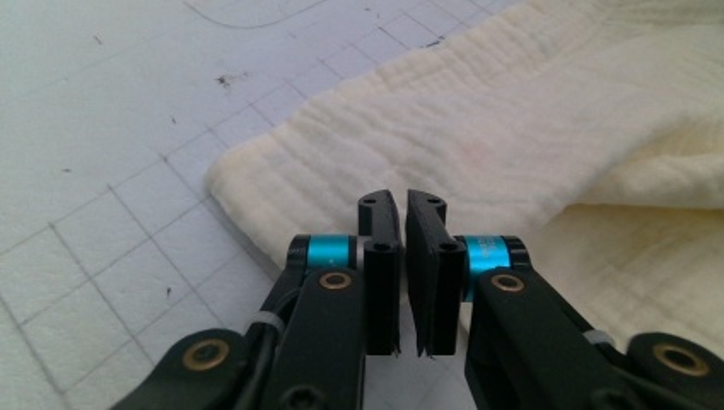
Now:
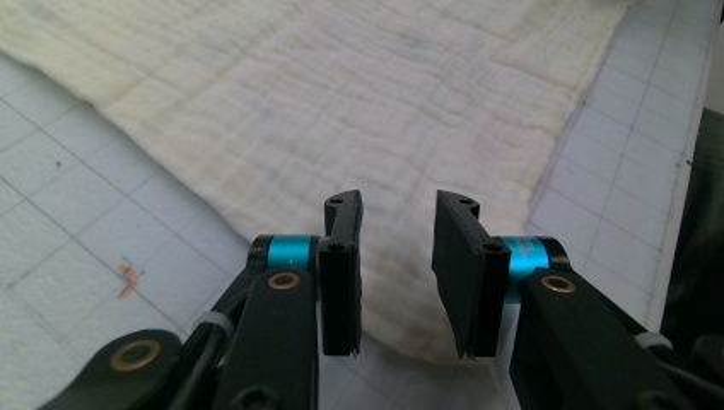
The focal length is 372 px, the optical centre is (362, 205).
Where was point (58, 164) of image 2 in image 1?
[167, 289]
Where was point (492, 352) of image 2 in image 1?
on the gripper
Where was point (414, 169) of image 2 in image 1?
hidden
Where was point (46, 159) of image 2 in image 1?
[154, 279]
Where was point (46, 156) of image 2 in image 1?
[155, 275]
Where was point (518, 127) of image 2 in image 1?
[683, 292]
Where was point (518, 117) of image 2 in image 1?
[682, 276]
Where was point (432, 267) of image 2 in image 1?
on the gripper
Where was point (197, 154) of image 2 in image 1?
hidden
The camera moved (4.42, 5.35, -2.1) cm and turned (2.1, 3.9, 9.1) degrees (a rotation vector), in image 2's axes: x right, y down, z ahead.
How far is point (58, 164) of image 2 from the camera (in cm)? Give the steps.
In image 1: (167, 289)
Lens distortion: small
Without the rotation = (167, 289) rotated by (-2.1, -3.9, -9.1) degrees = (149, 340)
Shift in y = 340 − 164 = 176 px
Pixels from centre = 340 − 205 = 135 px
Depth = (focal length × move down − pixels from centre × move ahead) / shift = (372 × 5.35 − 135 × (-2.1)) / 176 = (1990.2 − (-283.5)) / 176 = 2273.7 / 176 = 12.9 cm
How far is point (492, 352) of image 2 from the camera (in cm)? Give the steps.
In image 1: it moves with the camera, so can't triangulate
Depth by eye ≈ 7.5 cm
